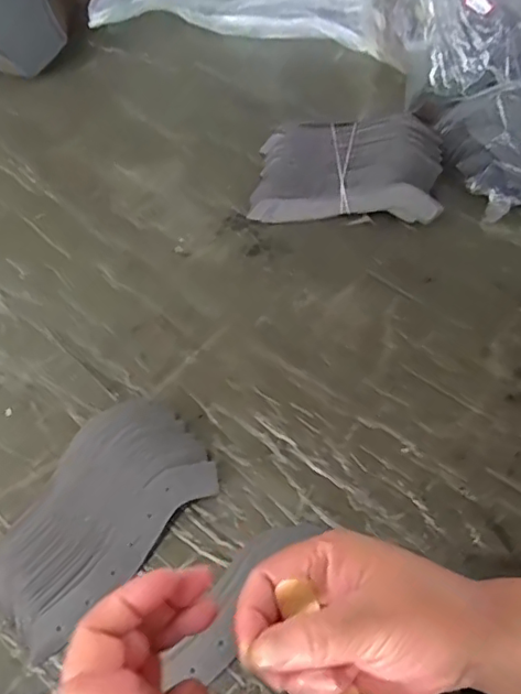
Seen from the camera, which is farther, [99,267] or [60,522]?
[99,267]

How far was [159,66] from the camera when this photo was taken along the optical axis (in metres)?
0.779

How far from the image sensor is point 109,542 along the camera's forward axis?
0.416 meters

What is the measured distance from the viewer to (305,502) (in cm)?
44.0

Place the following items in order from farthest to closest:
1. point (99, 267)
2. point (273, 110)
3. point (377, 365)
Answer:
point (273, 110) → point (99, 267) → point (377, 365)

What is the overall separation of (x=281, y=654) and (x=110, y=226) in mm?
469

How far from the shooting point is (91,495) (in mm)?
433

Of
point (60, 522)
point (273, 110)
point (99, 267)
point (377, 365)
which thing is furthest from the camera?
point (273, 110)

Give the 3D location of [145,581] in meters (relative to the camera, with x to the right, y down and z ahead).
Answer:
(-0.051, 0.104, 0.267)

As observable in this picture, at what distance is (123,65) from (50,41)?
86 mm

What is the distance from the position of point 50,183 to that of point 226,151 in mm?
187

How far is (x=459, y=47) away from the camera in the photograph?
2.004 feet

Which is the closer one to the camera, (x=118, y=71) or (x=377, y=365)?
(x=377, y=365)

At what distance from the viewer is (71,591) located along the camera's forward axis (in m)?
0.402

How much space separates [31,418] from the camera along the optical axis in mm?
493

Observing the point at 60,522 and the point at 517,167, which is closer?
the point at 60,522

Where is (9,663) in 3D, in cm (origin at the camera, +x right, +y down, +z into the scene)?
(-16.0, 20.2, 38.4)

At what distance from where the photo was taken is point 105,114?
0.720 metres

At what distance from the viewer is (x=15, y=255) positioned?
1.961 ft

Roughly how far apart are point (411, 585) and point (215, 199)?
1.507ft

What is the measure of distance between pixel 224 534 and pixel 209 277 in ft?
0.813

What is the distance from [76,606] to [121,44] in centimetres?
67.7

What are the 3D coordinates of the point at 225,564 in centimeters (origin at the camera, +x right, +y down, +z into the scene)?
(-2.4, 15.1, 41.7)
